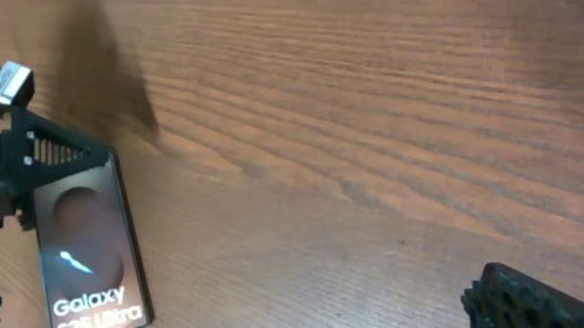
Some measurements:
What's the z-distance of the spot at (533, 174) from the camera? Roughly is fine.
0.29 m

Which of these two is further from the camera: the spot at (44, 77), the spot at (250, 172)?
the spot at (44, 77)

camera to the spot at (371, 124) distance pls
Roughly is fine.
0.33 m

What depth would a depth sensor at the camera report for the spot at (481, 2)? Roughly is fine.
0.31 m

Estimate the distance from the camera to the spot at (25, 0). Roughly is fine.
0.54 m

Camera distance of the spot at (24, 236)? Roughly is fine.
0.47 m

